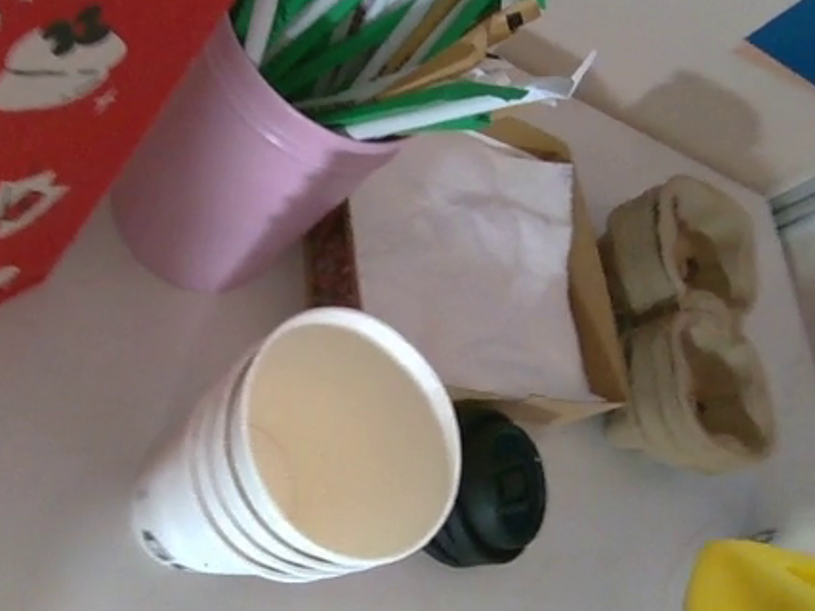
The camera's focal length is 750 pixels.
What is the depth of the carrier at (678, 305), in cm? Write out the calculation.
Actual size ≈ 20.9 cm
Edge pixels: (664, 182), (697, 471)
Size in pixels = sqrt((697 - 664)^2 + (471 - 182)^2) = 291 px
Distance from the camera = focal length * actual size / size in pixels = 750 * 20.9 / 291 = 53.9 cm
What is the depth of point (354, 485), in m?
0.27
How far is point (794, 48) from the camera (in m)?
0.67
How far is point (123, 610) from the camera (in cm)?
34.3
